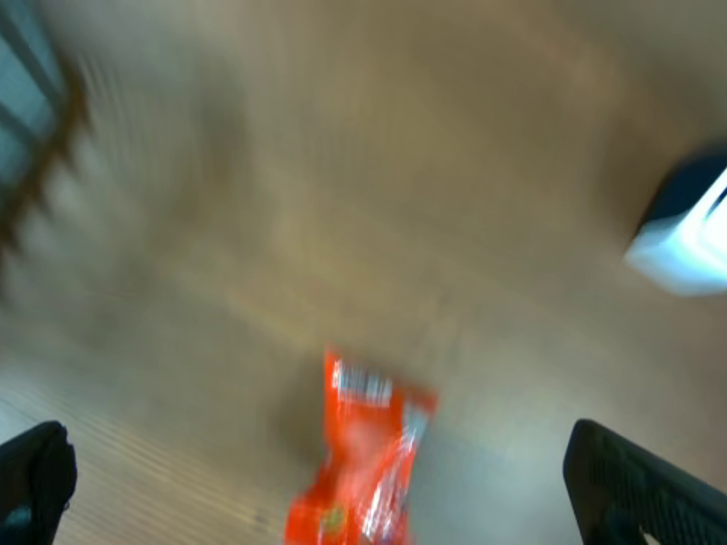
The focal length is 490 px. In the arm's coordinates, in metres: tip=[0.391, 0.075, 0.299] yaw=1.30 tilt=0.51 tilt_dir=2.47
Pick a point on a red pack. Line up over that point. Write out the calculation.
Red pack: at (347, 512)
Spot straight below the gripper: (237, 317)
Error right in the image: about 0.078 m
Error up in the image: about -0.139 m
Image right, in the arm's axes = (cos(yaw), sin(yaw)) = (cos(1.30), sin(1.30)) = (0.267, 0.964)
Image up, in the arm's axes = (-sin(yaw), cos(yaw)) = (-0.964, 0.267)
Move = error right * image right + error up * image up = 0.078 * (0.267, 0.964) + (-0.139) * (-0.964, 0.267) = (0.155, 0.038) m
Target = tip + move = (0.391, 0.075) + (0.155, 0.038) = (0.546, 0.113) m
Distance to move = sqrt(0.155^2 + 0.038^2) = 0.160 m
Already lined up (within 0.02 m)? 0.160 >= 0.02, so no
